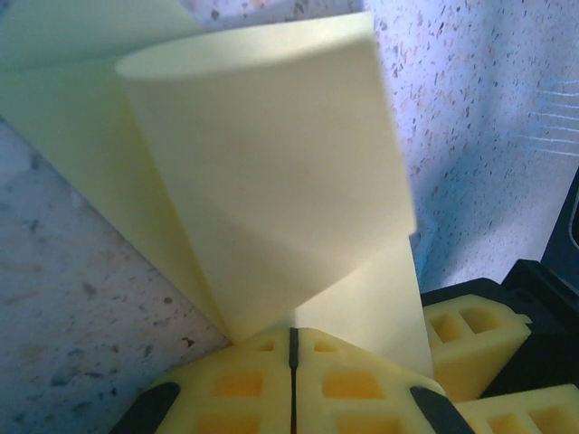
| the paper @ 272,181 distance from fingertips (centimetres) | 4.9 |
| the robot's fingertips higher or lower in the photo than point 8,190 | lower |
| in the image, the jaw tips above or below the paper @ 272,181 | below |
